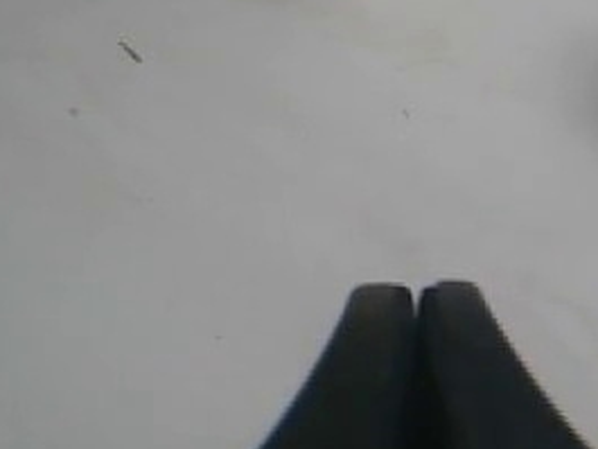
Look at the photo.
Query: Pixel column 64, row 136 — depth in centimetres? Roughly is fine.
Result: Pixel column 64, row 136 has a depth from the camera of 44 cm.
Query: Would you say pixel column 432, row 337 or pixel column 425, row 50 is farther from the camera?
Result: Checking pixel column 432, row 337 against pixel column 425, row 50, the farther from the camera turns out to be pixel column 425, row 50.
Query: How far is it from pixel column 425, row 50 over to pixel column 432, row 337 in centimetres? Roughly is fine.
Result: Pixel column 432, row 337 lies at a distance from pixel column 425, row 50 of about 33 cm.
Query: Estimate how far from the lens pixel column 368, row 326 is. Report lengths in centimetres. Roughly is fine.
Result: Pixel column 368, row 326 appears at a camera distance of 11 cm.
